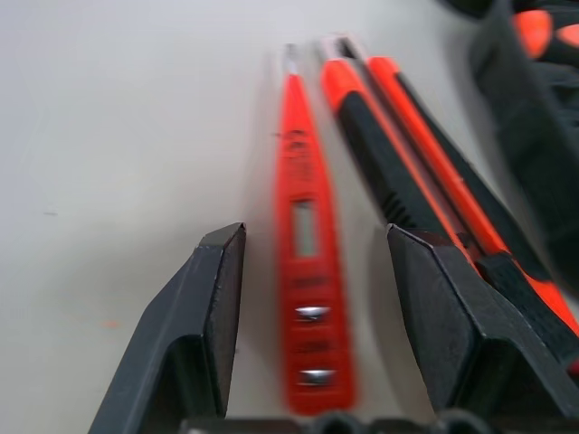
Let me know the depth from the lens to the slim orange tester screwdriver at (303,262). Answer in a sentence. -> The distance between the lens and the slim orange tester screwdriver at (303,262) is 88 millimeters.
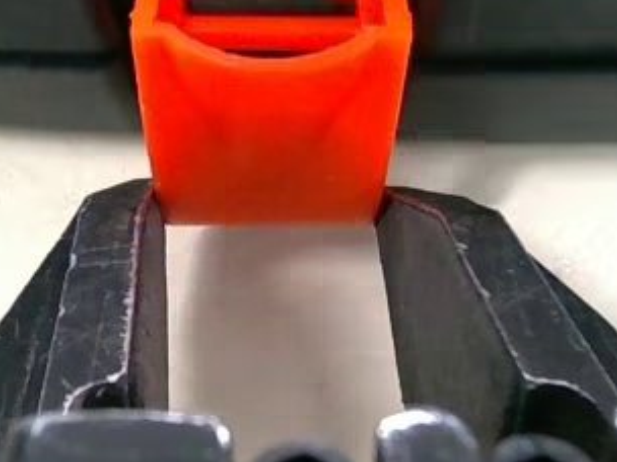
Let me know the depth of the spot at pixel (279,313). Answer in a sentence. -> The distance between the lens and the spot at pixel (279,313) is 114 millimeters.
